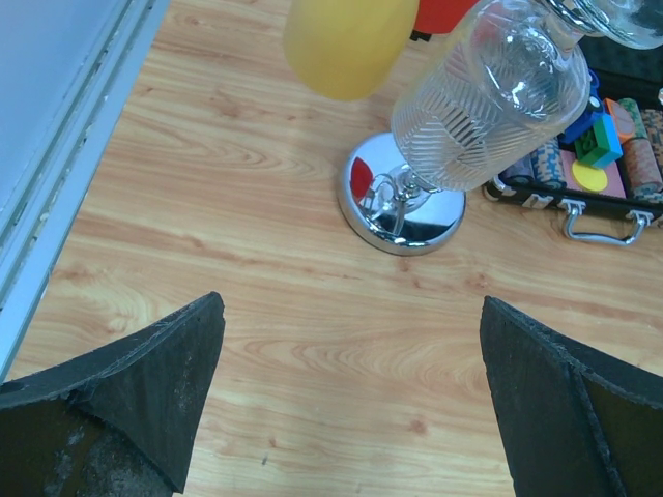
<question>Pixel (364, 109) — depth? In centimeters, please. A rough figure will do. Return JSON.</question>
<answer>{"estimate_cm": 56}</answer>
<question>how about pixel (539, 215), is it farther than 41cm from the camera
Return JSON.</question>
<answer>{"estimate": true}</answer>
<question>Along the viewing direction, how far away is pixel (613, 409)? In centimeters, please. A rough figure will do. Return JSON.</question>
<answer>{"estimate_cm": 7}</answer>
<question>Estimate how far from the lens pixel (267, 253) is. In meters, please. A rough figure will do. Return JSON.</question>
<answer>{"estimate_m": 0.45}</answer>
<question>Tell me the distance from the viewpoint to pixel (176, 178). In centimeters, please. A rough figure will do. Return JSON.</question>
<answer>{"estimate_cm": 47}</answer>
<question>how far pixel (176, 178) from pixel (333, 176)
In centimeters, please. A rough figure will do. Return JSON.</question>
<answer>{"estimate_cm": 17}</answer>
